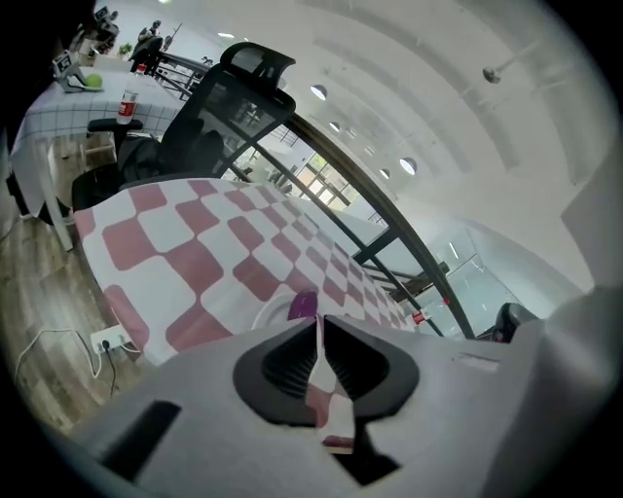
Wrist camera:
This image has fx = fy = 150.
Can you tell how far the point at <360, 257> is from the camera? 0.748 metres
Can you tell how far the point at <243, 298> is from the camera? 0.215 metres
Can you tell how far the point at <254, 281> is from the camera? 0.250 metres
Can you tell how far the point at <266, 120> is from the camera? 0.434 metres
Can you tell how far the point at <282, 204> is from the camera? 0.529 metres
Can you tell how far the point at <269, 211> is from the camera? 0.435 metres
